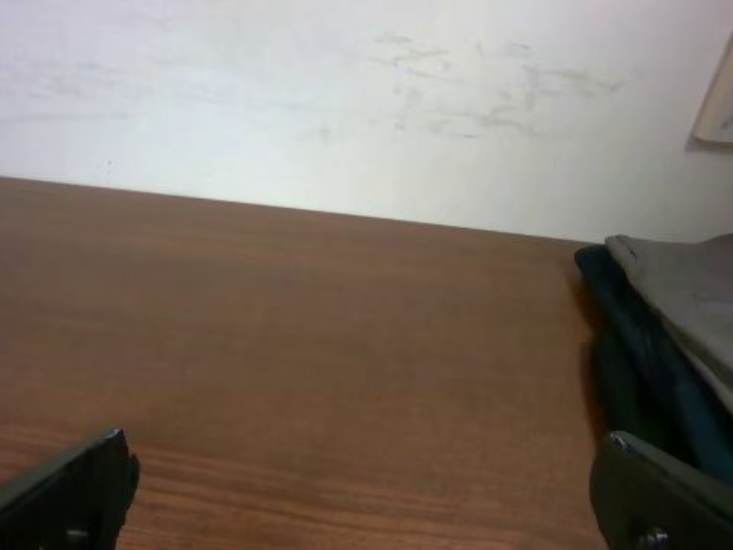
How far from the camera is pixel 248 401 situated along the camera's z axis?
1.111 ft

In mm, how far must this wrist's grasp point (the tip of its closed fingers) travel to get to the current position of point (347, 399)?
260

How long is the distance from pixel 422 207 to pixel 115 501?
0.560 meters

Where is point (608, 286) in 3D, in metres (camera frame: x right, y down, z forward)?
(0.232, 0.011, 0.474)

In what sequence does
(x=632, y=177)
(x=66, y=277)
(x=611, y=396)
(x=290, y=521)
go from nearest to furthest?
(x=290, y=521) → (x=611, y=396) → (x=66, y=277) → (x=632, y=177)

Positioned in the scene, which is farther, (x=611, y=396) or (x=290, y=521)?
(x=611, y=396)

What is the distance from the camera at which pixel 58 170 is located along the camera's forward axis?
62.5cm

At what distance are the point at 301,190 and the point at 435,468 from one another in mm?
406

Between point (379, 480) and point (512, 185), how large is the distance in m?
0.420

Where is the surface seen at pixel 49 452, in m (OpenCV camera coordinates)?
(-0.186, 0.104, 0.287)

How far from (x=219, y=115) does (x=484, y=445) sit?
0.466m

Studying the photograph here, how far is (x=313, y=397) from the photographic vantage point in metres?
0.348

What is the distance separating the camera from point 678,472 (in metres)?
0.074

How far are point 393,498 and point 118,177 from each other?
53.9 cm

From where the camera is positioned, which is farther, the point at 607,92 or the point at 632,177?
the point at 632,177

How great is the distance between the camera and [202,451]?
300 mm

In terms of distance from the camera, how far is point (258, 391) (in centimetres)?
34.9

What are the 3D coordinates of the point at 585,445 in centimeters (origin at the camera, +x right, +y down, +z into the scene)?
(14.8, 11.5, 33.4)

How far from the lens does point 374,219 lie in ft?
2.064

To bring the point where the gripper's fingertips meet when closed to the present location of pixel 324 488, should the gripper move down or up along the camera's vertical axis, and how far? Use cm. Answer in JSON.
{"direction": "down", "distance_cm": 8.9}

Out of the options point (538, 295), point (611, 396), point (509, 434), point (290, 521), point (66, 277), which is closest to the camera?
point (290, 521)

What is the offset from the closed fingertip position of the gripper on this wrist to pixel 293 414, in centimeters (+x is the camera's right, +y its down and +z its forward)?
(-4.8, 5.9, 23.8)

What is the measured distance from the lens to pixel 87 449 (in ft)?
0.264

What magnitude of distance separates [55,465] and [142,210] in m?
0.567

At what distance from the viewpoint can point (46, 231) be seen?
20.44 inches

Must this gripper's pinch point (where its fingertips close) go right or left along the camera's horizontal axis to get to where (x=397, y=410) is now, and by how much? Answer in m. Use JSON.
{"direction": "right", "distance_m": 0.023}

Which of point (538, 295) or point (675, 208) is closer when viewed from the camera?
point (538, 295)
